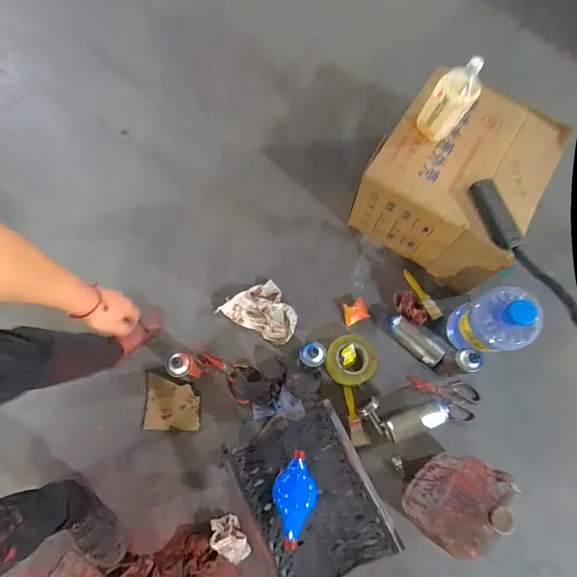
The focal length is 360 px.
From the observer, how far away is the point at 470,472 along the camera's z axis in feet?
2.525

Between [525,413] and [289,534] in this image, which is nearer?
[289,534]

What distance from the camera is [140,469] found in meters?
0.978

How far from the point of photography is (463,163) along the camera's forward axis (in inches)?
38.15

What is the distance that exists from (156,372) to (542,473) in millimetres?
1143

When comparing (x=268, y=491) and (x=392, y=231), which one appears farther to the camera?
(x=392, y=231)

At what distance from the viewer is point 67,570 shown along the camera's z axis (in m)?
0.870

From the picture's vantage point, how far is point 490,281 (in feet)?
3.522

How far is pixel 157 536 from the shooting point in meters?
0.926

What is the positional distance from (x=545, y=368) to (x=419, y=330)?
1.416 feet

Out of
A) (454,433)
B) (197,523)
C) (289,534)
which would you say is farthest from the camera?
(454,433)

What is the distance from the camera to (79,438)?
3.240ft

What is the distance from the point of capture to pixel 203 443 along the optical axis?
1005 mm

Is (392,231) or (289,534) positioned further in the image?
(392,231)

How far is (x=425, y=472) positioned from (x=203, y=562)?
0.584 metres

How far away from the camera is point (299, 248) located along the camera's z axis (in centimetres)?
119.6

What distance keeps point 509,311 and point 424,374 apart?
1.022ft

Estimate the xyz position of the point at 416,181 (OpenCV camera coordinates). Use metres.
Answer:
(0.348, -0.288, 0.978)

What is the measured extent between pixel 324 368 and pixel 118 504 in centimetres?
63.9

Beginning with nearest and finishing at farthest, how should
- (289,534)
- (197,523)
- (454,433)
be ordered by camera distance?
(289,534)
(197,523)
(454,433)

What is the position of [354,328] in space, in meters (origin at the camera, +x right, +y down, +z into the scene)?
(0.204, 0.122, 1.108)

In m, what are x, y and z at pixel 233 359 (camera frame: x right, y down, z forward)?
(-0.160, 0.209, 1.066)

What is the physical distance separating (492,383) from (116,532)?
1122 millimetres
